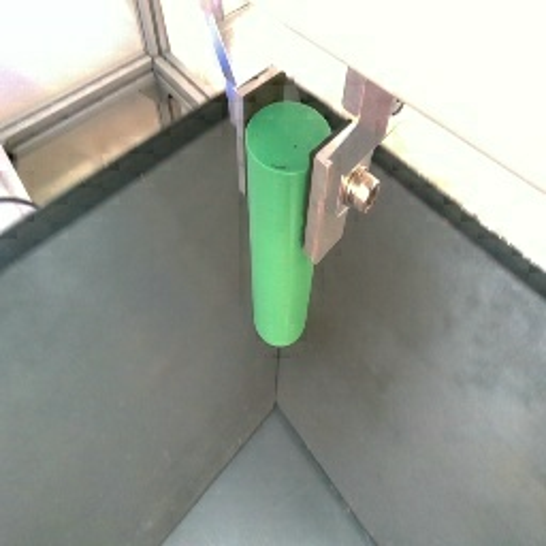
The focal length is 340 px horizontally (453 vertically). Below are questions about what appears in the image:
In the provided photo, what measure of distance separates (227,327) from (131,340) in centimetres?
8.3

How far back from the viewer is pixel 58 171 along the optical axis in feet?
2.439

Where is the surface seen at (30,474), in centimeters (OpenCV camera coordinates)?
(-16.8, 10.7, 23.7)

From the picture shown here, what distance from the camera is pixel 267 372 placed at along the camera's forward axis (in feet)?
1.098

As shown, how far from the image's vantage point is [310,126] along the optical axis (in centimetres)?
13.2

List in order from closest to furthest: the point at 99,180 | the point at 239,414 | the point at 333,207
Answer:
the point at 333,207, the point at 99,180, the point at 239,414

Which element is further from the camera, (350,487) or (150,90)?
(150,90)

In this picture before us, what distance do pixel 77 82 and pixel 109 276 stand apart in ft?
1.850

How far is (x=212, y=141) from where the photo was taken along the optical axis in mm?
290

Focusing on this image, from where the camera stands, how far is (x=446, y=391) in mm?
262

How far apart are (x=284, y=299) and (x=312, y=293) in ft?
0.514

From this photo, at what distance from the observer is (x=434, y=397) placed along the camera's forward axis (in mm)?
266

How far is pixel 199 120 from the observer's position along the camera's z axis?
0.310m

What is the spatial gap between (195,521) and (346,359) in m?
0.177

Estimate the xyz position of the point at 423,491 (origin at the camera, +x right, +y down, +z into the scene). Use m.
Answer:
(0.127, 0.131, 0.268)

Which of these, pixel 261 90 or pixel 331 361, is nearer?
pixel 261 90

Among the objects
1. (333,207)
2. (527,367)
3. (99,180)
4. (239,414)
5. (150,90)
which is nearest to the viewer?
(333,207)

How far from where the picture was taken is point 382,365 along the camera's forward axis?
28.7 cm

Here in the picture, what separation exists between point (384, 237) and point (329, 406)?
126 mm

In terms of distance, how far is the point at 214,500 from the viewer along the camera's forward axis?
0.309 meters

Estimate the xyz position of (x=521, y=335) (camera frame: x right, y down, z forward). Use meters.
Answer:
(0.184, 0.033, 0.239)

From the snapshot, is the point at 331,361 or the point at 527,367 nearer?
the point at 527,367

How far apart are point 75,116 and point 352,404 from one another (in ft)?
2.125
